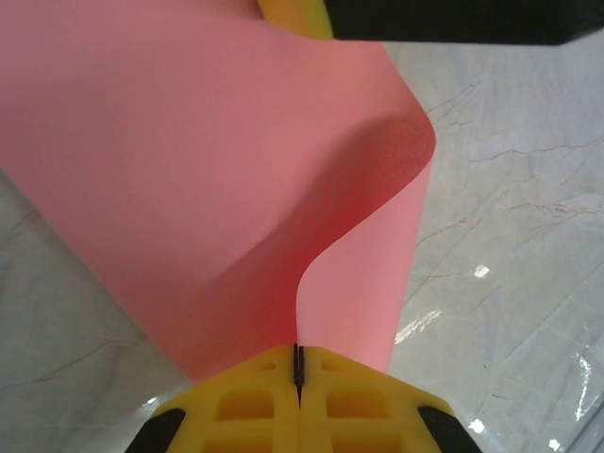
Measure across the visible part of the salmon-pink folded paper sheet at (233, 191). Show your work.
Physical span: about 10.7 cm
Opposite edges: (23, 191), (426, 191)
Span in the image = 426 - 23 = 403 px
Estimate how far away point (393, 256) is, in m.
0.111
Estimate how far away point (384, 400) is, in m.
0.066
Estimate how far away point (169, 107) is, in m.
0.078
